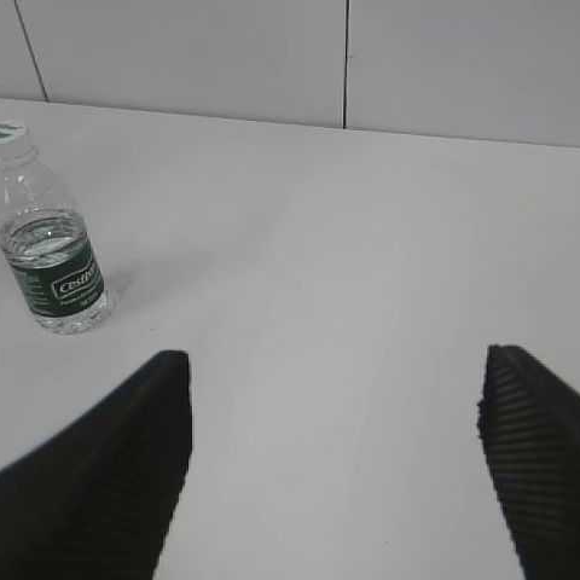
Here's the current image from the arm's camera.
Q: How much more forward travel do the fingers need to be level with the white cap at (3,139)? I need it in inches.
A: 11.4
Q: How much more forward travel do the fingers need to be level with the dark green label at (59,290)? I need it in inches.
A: 12.2
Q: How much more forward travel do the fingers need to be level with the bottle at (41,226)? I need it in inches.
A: 12.0
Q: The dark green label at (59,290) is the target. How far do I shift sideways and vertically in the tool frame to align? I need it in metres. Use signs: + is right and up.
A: [-0.206, -0.129]
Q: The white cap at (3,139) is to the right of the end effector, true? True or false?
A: false
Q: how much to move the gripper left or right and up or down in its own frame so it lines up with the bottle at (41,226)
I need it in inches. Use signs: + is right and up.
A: [-8.1, -3.0]
